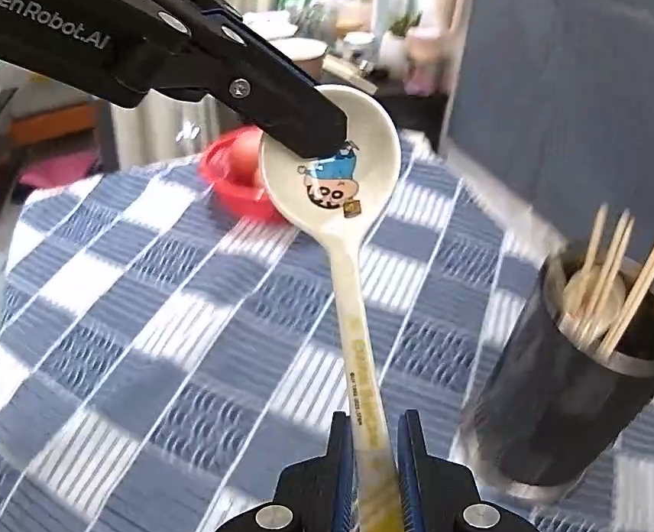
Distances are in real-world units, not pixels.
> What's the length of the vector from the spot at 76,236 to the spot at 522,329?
19.4 in
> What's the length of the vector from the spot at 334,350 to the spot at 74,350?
9.5 in
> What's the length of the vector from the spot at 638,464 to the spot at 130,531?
16.2 in
